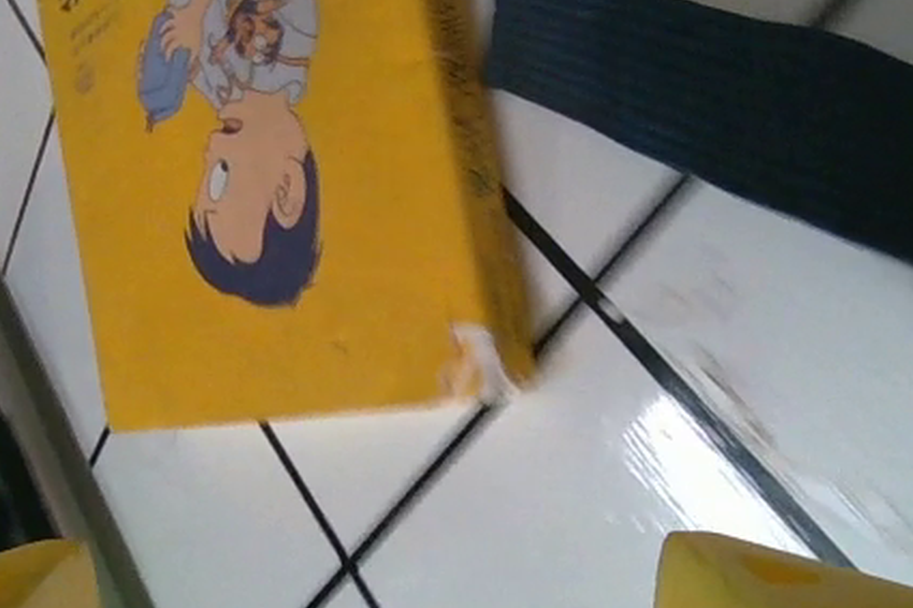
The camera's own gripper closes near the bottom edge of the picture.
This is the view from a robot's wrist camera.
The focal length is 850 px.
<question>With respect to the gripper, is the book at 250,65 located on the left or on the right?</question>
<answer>left</answer>
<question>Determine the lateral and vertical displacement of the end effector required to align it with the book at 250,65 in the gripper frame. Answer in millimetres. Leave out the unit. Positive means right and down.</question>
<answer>(-27, -25)</answer>
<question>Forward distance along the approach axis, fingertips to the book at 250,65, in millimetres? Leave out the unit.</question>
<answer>136</answer>
